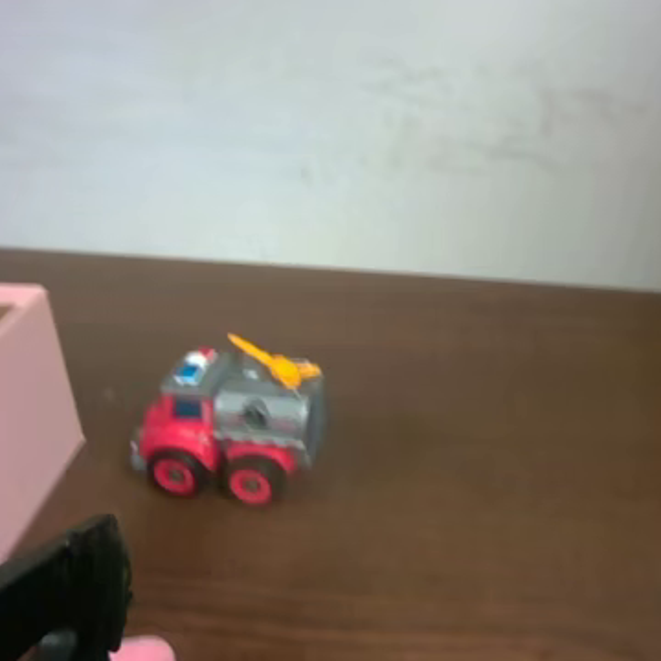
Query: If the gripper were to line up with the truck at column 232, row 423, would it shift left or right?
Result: Left.
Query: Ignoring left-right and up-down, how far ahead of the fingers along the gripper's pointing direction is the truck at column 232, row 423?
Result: 19.0 cm.
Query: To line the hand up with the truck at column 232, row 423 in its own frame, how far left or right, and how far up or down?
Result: 9.6 cm left, 10.3 cm down.
